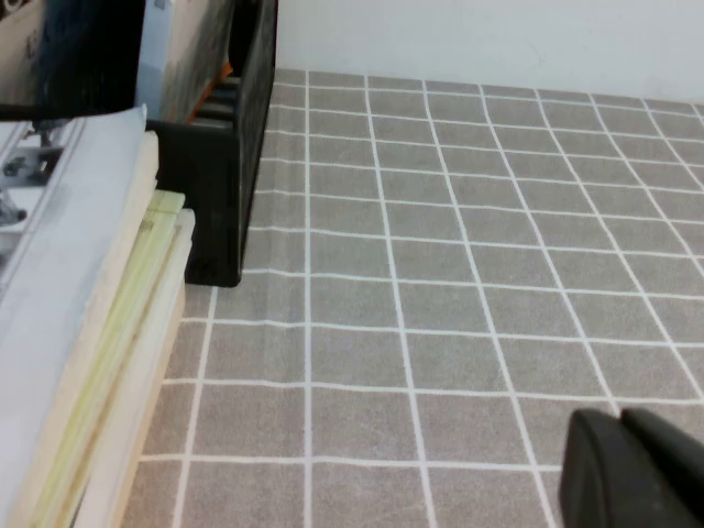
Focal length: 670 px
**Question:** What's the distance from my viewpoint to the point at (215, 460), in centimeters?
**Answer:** ~27.2 centimeters.

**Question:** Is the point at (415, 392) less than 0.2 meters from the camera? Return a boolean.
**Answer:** False

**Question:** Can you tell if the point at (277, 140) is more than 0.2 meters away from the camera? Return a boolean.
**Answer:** True

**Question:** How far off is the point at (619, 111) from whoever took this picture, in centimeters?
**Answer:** ~57.9 centimeters.

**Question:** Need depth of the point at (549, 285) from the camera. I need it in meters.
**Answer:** ~0.390 meters.

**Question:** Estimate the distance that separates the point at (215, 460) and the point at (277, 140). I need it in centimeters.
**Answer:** ~26.8 centimeters.

